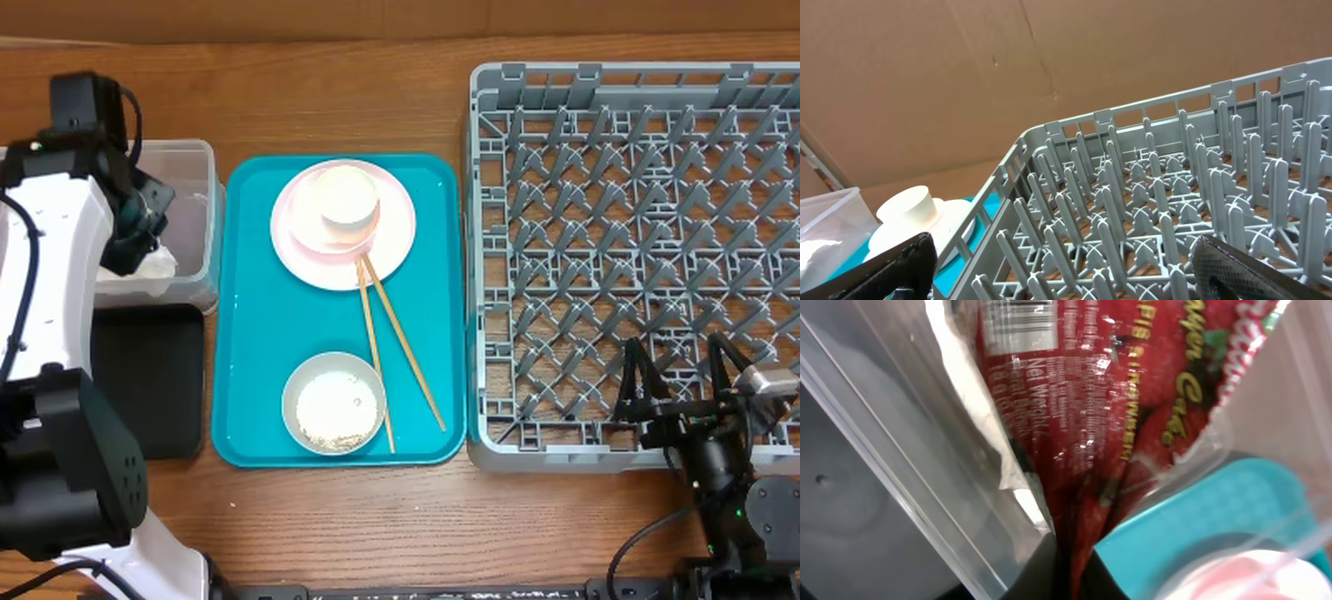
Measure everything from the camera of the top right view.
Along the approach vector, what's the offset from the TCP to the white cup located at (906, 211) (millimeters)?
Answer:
about 236 mm
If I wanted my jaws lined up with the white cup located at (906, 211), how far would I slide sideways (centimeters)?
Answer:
left 22.6 cm
